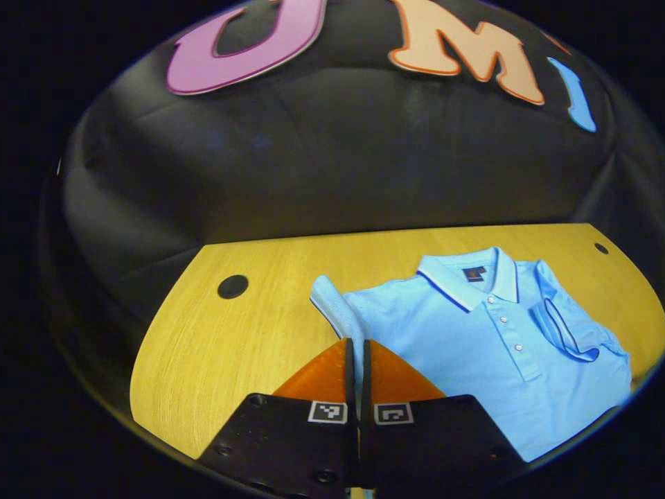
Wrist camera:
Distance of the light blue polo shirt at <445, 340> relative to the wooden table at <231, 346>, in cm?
About 25.1 centimetres, straight-line.
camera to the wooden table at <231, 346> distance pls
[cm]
It's roughly 22.7 centimetres from the lens.
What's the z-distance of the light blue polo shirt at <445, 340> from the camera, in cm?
The light blue polo shirt at <445, 340> sits about 19.9 centimetres away.
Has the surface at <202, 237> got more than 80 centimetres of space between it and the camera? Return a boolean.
False
